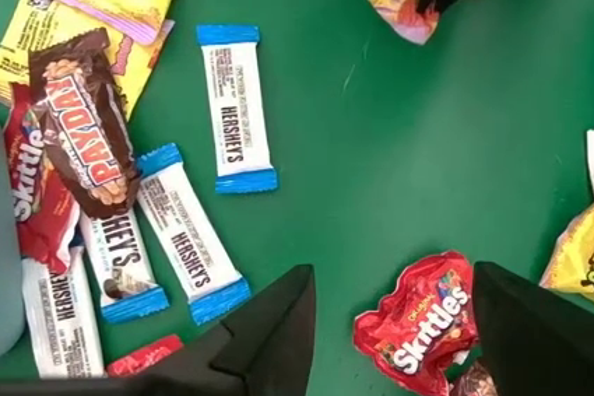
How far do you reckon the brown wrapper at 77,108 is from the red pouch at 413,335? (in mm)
202 mm.
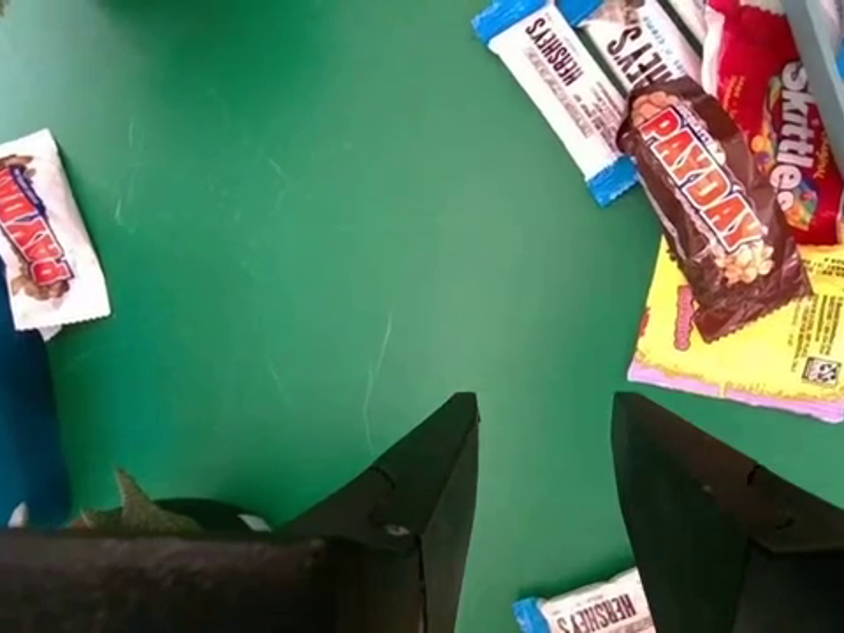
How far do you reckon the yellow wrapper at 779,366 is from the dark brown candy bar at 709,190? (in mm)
74 mm.
